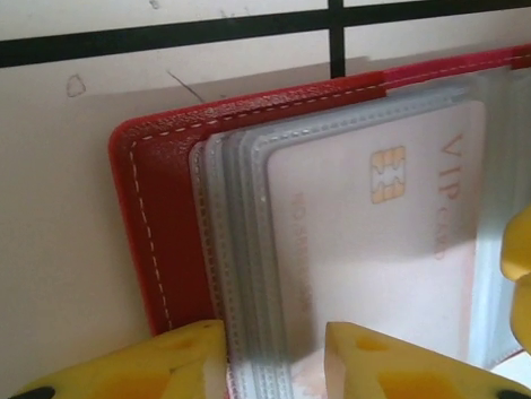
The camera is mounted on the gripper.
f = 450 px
distance camera to the gold chip at pixel (x=387, y=176)	93 mm
d(the gold chip at pixel (x=387, y=176), the credit card at pixel (x=361, y=246))	16 mm
farther target (the spot at pixel (x=195, y=0), the credit card at pixel (x=361, y=246))	the credit card at pixel (x=361, y=246)
spatial distance the spot at pixel (x=358, y=115) to the spot at pixel (x=195, y=0)	37 mm
distance between the spot at pixel (x=131, y=220) and the spot at pixel (x=208, y=65)	31 mm
